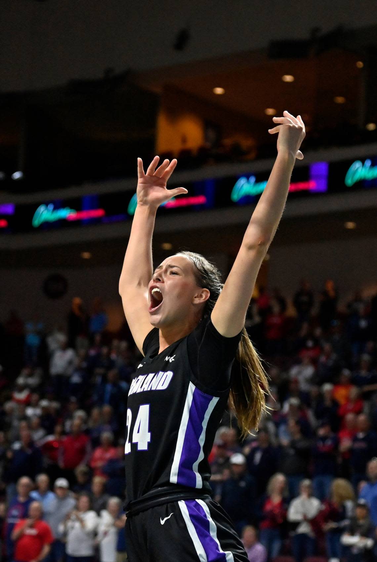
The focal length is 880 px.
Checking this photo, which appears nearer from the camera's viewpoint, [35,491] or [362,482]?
[362,482]

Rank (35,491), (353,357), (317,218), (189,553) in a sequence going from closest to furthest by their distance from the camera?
(189,553) → (35,491) → (353,357) → (317,218)

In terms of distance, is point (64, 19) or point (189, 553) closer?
point (189, 553)

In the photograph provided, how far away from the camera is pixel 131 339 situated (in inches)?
890

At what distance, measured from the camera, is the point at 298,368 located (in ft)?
54.5

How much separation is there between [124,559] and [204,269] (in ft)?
30.2

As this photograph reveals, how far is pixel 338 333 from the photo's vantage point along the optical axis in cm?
1783

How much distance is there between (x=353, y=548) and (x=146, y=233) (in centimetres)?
742

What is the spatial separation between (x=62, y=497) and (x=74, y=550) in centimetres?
128

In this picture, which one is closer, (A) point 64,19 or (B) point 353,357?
(B) point 353,357

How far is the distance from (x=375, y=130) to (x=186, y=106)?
7.58 meters

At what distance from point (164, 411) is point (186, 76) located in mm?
21647

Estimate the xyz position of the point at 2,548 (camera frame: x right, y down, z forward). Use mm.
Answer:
(-2853, 4101, 13562)

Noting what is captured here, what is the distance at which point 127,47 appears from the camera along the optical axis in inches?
961

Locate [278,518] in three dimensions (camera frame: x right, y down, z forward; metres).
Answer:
(1.18, 3.12, 11.61)

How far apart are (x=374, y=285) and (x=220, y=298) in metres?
19.7

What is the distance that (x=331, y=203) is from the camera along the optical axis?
2009 centimetres

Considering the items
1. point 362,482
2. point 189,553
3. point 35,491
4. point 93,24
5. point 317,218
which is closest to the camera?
point 189,553

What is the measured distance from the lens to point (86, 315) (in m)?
24.0

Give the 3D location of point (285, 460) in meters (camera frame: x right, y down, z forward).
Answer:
(1.42, 2.61, 12.88)

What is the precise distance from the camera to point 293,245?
24.2 metres

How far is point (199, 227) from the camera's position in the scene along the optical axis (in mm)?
22531

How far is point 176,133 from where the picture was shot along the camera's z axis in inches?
992
